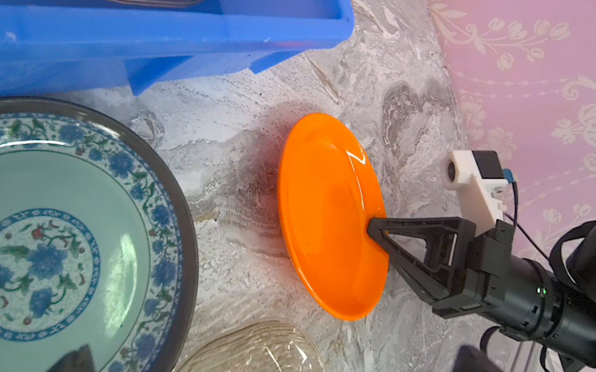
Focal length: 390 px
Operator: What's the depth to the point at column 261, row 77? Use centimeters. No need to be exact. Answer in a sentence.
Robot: The depth of the point at column 261, row 77 is 31 cm.
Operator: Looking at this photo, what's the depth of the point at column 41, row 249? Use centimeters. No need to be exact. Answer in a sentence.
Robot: The z-distance from the camera to the point at column 41, row 249 is 18 cm.
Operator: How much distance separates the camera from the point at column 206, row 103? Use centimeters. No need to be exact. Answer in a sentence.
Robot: From the viewpoint of this photo, the point at column 206, row 103 is 26 cm away.
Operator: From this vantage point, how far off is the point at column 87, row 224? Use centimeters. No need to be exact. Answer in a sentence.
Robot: In this image, the depth of the point at column 87, row 224 is roughly 19 cm.
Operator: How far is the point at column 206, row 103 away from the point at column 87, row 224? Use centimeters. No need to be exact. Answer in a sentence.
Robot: The real-world distance between the point at column 206, row 103 and the point at column 87, row 224 is approximately 11 cm.
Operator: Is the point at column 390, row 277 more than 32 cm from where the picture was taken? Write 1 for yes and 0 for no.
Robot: 1
